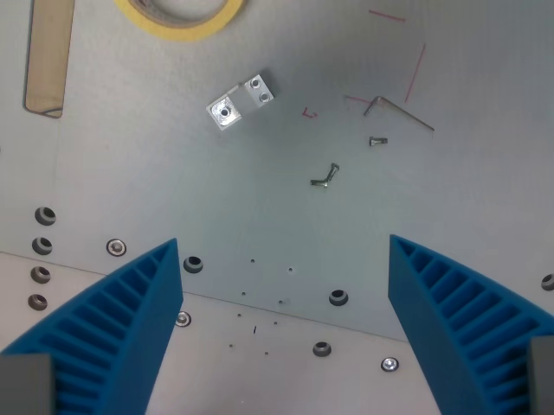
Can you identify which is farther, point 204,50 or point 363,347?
point 363,347

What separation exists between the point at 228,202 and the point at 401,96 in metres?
0.169

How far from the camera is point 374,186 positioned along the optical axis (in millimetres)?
455

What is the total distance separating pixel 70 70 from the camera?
0.417 meters

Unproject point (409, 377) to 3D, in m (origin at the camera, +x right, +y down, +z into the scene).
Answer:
(0.131, 0.159, 0.532)

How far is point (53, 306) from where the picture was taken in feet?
1.656

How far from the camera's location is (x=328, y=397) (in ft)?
1.776

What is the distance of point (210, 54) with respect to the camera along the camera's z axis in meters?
0.412

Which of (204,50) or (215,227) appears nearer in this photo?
(204,50)

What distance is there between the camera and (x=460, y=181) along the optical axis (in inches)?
17.84

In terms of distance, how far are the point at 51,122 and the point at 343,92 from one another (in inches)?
9.40

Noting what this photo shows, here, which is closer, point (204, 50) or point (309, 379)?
point (204, 50)

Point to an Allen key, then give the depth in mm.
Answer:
(398, 111), 430 mm

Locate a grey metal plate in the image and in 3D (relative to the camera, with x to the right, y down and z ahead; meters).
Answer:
[173, 173], at (-0.090, -0.040, 0.450)

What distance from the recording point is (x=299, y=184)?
45.4 cm

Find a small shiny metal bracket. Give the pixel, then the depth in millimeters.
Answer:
(241,101), 411 millimeters

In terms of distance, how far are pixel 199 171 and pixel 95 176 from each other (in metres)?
0.089

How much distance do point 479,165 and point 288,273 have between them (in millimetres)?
191

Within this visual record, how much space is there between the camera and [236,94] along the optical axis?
0.411 metres

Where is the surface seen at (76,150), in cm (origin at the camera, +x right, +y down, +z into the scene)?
(-16.9, -5.7, 44.3)
